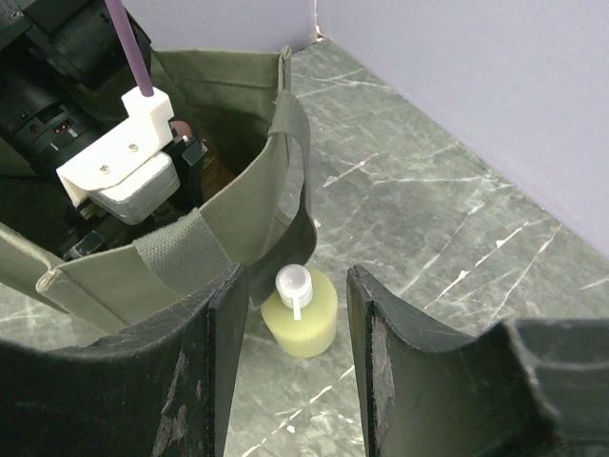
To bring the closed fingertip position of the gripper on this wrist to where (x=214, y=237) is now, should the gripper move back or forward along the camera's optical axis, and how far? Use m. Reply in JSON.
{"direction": "forward", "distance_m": 0.080}

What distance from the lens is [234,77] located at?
1.006 feet

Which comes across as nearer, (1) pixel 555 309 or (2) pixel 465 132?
(1) pixel 555 309

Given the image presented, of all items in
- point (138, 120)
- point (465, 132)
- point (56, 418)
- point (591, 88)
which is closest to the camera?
point (56, 418)

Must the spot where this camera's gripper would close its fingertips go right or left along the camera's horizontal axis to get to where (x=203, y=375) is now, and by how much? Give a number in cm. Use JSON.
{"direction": "left", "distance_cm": 2.1}

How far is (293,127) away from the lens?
255mm

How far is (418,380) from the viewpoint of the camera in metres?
0.061

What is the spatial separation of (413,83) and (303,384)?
49.1 centimetres

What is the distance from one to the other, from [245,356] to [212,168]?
0.227 metres

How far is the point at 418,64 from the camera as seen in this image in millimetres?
585

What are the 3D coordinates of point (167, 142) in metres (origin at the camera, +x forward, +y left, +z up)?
(0.219, 0.084, 0.049)

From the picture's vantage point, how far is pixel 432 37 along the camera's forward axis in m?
0.533

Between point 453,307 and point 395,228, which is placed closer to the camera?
point 453,307

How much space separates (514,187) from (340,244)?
274mm

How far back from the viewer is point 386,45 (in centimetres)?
61.9

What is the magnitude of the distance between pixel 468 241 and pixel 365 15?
409mm

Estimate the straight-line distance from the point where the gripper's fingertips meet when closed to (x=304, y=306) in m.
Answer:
0.196

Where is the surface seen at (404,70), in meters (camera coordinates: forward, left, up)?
(0.617, -0.154, 0.256)

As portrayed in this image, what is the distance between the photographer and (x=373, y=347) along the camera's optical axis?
0.097 meters

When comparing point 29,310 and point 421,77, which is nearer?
point 29,310

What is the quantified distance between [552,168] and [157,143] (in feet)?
1.612

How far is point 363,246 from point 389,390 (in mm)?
438

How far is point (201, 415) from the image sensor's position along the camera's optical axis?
8.2cm

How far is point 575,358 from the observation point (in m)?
0.033

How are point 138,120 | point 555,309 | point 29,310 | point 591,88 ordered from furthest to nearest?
1. point 29,310
2. point 555,309
3. point 591,88
4. point 138,120

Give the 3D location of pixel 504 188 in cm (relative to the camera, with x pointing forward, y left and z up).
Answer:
(54.7, -28.4, 5.6)

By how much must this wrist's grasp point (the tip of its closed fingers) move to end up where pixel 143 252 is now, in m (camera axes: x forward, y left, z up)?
(0.050, 0.087, 0.002)
